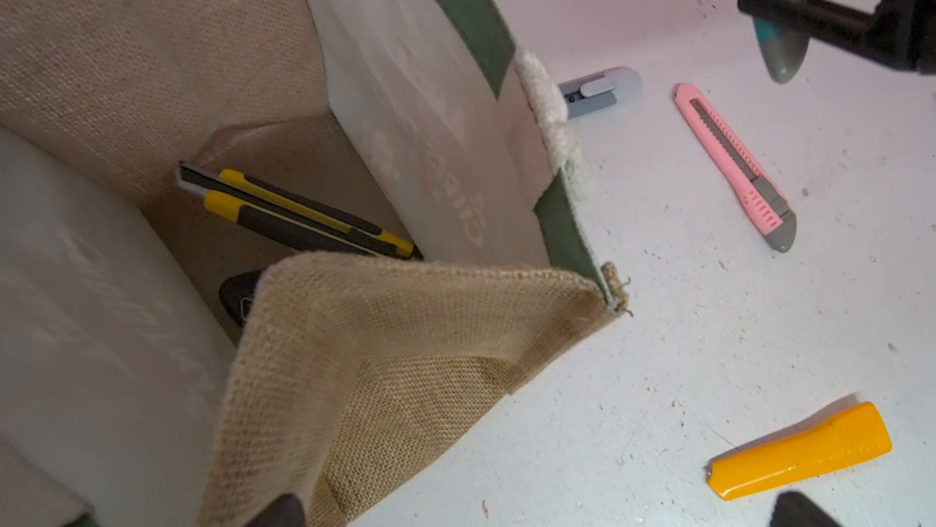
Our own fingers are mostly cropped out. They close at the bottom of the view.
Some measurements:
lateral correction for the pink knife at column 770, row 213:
right
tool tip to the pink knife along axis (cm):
30
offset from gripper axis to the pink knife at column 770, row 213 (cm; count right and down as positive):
(19, 6)
